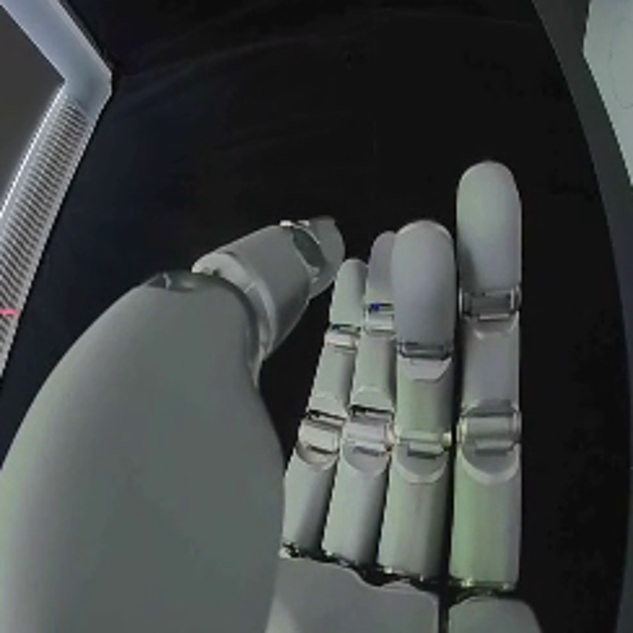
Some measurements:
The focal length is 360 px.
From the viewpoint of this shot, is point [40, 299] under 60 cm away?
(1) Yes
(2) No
(2)
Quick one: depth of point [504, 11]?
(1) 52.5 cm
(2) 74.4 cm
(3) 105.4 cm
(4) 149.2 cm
(2)
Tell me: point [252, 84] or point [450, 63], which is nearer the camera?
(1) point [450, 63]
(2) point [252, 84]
(1)
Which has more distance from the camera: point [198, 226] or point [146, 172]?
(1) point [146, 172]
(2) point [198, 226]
(1)
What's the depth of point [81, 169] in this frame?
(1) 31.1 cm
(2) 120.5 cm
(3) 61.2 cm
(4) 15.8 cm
(2)
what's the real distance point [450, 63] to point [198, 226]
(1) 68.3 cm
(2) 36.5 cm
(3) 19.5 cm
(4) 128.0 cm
(1)
